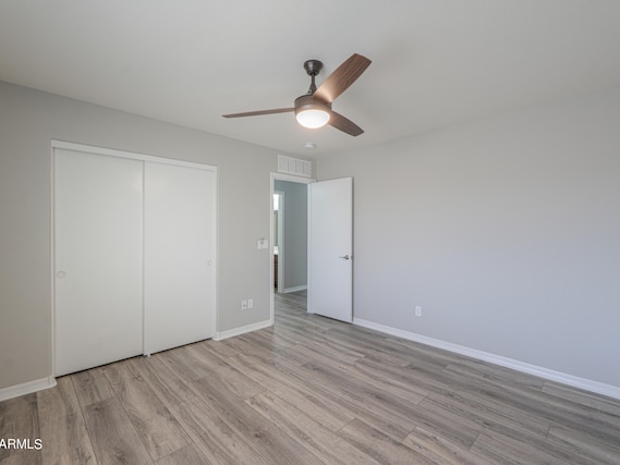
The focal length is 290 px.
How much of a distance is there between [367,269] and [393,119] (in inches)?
79.7

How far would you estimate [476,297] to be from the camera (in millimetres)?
3138

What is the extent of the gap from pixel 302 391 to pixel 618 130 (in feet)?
11.3

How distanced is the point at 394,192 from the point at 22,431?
4052 millimetres

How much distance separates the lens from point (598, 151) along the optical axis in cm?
247

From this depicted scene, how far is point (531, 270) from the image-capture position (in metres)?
2.80

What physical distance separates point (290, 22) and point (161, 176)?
2271mm

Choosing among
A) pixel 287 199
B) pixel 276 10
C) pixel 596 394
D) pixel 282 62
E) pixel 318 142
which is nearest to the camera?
pixel 276 10

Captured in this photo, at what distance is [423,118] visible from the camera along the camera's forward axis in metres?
3.07

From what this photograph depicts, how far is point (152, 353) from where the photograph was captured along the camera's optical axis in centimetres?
320

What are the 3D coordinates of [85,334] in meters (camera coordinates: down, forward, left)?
(0.99, 2.80, 2.16)

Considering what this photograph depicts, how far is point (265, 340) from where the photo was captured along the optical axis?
3.65m

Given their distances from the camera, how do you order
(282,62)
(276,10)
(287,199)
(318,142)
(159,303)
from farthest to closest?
(287,199)
(318,142)
(159,303)
(282,62)
(276,10)

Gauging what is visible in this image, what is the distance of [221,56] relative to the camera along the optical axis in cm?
202

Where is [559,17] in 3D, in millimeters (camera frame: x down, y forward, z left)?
(-1224, 1643, -1424)

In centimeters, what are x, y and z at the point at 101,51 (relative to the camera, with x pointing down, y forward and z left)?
(-123, 198, 141)

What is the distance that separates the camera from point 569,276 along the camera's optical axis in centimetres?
260

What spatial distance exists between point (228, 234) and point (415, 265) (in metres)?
2.42

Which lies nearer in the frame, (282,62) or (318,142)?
(282,62)

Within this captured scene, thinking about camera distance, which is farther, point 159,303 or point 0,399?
point 159,303

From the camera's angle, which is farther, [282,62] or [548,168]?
[548,168]

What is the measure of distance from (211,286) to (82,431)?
1801 mm

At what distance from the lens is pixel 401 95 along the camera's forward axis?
8.35 ft
